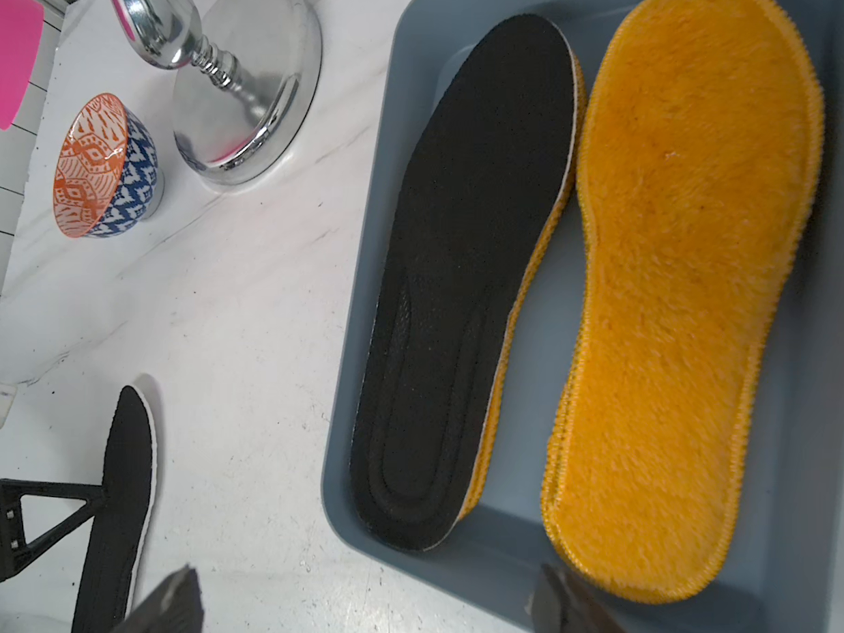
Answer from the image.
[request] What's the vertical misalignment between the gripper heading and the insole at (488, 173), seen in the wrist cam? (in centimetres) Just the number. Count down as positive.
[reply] -5.4
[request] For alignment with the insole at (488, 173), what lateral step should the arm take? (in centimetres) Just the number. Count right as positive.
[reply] 5.6
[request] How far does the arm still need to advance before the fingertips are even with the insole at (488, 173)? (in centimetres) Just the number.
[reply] 16.8
